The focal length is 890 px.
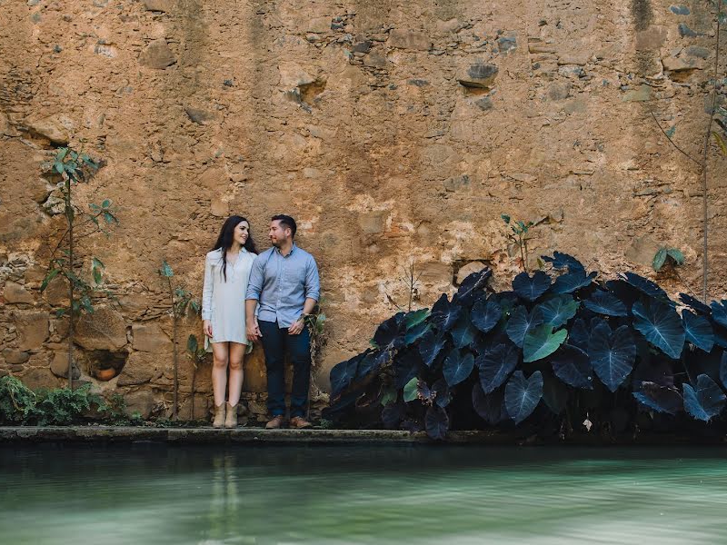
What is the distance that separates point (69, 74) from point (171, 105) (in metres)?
0.79

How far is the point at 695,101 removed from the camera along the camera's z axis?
6.84m

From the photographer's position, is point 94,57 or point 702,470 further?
point 94,57

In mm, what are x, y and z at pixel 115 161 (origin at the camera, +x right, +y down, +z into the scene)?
(-1858, -836, 6704)

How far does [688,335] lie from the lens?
19.1ft

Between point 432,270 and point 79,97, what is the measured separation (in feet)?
9.71

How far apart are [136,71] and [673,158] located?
4145 millimetres

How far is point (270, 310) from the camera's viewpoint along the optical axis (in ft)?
21.1

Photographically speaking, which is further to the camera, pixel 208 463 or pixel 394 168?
pixel 394 168

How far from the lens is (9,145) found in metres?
6.63

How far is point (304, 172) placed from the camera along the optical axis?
6.80m

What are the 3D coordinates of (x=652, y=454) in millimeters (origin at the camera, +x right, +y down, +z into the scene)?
(1706, 1074, 5235)

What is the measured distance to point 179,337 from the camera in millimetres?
6653

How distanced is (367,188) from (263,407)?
1.83 meters

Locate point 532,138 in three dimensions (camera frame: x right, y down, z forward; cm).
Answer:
(130, -103, 684)

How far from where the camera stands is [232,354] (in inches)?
252

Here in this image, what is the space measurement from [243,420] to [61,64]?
118 inches

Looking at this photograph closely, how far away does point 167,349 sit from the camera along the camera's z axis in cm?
664

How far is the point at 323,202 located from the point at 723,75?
10.7 feet

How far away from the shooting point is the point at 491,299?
6.11 meters

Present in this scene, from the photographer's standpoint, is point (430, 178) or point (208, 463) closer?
point (208, 463)
